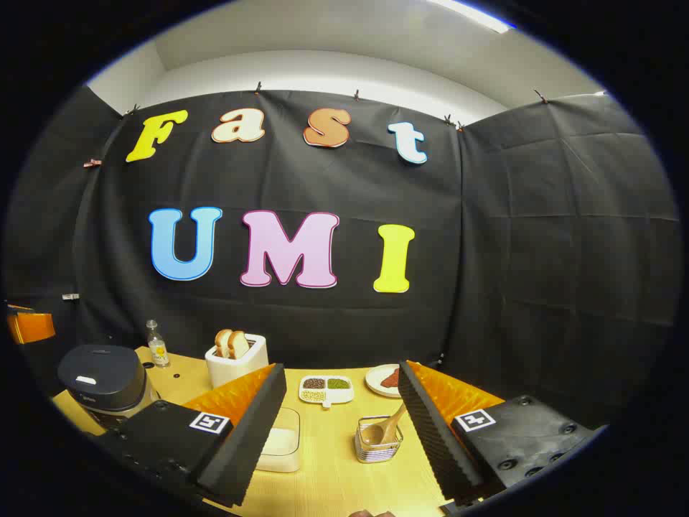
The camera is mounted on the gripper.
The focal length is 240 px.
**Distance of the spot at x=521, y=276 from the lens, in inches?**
~28.7in

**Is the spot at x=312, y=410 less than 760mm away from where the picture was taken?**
yes

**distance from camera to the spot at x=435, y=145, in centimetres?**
~104.6cm

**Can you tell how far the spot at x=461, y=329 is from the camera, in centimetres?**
~94.3cm

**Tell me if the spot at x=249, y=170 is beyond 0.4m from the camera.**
yes

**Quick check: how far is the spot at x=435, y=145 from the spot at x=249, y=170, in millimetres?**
~958mm

